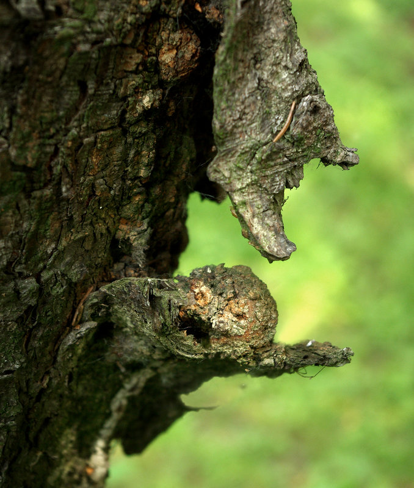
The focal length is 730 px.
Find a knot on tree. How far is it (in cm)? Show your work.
Pixel: (228, 309)
Opposite edges: (178, 280), (273, 335)
Size in the image = √((273 - 178)² + (335 - 280)²) = 110 px
Real size ≈ 4.7 cm
Distance from the camera = focal length × real size / size in the image = 730 × 4.7 / 110 = 31.2 cm
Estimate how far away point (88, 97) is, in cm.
27.6
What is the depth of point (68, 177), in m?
0.29
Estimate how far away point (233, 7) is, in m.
0.27
